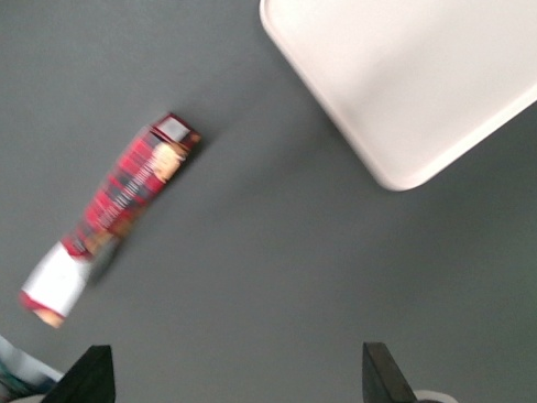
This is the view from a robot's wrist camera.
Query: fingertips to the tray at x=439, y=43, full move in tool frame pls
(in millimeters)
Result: Move 191 mm to the right, 173 mm up and 301 mm forward.
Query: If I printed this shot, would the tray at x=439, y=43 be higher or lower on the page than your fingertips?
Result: The tray at x=439, y=43 is higher in the shot.
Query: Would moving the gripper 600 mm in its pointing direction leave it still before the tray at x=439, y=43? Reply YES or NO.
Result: NO.
